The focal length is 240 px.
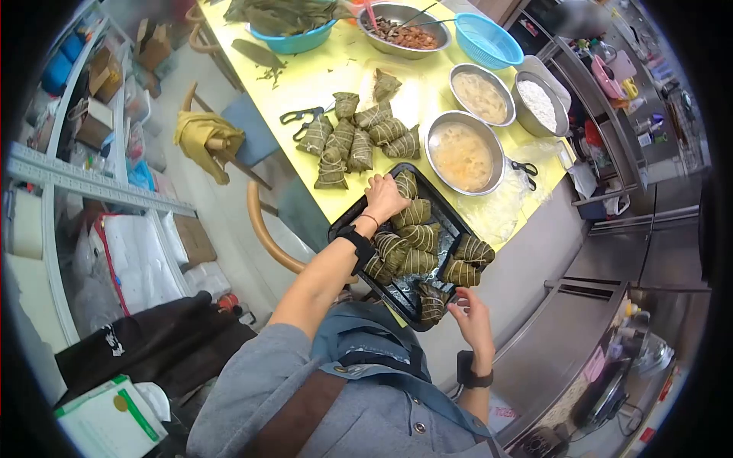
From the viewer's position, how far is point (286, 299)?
0.942 feet

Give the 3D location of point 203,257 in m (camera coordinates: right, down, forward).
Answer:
(-0.938, 0.175, 1.168)

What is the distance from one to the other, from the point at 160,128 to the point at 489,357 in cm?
217.5

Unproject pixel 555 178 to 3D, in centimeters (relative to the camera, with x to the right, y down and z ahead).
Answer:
(71.1, -18.1, 62.0)

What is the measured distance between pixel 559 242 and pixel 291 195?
72.37 inches

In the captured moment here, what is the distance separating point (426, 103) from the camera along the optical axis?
606 millimetres

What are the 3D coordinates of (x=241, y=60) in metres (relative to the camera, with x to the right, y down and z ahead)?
(-0.423, -0.597, 0.589)

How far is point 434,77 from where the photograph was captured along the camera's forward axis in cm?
61.9

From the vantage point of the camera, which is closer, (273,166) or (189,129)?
(189,129)

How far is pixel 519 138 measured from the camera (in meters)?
0.648

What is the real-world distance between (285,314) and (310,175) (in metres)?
0.382

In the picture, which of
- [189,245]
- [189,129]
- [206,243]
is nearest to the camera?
[189,129]

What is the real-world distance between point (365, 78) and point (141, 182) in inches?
50.19

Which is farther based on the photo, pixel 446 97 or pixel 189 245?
pixel 189 245

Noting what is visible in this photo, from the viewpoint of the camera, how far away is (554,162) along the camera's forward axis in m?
0.643

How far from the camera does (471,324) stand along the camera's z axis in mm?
356

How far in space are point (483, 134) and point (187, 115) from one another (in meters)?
0.989

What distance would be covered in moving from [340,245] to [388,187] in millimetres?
172

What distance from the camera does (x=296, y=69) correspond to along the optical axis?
1.963ft

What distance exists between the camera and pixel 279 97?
59.0 centimetres

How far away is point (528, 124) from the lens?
0.644 meters

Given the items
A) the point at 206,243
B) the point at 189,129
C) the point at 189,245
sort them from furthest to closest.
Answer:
1. the point at 206,243
2. the point at 189,245
3. the point at 189,129

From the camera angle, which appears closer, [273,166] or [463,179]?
[463,179]
